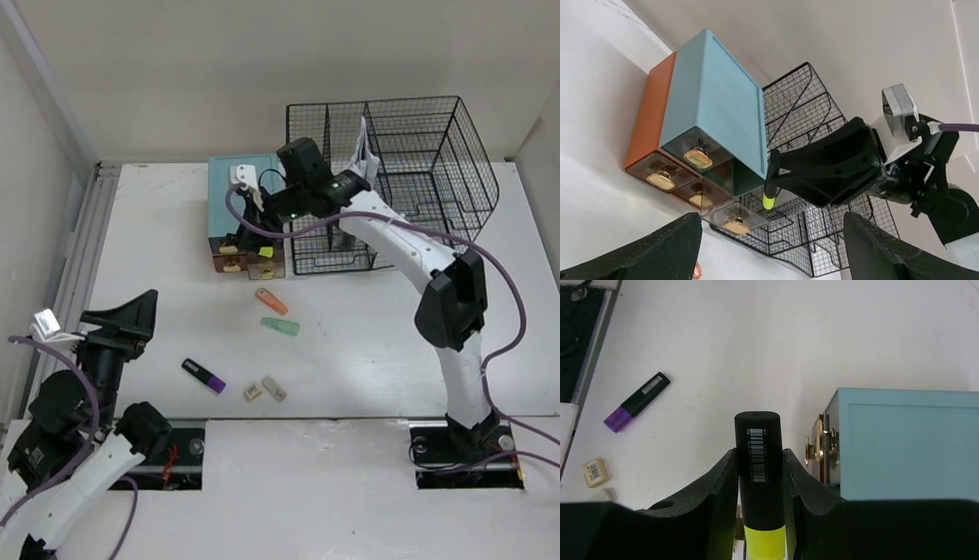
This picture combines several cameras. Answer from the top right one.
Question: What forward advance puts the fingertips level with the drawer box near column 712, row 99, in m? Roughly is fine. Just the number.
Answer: 0.29

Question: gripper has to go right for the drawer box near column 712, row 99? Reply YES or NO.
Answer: NO

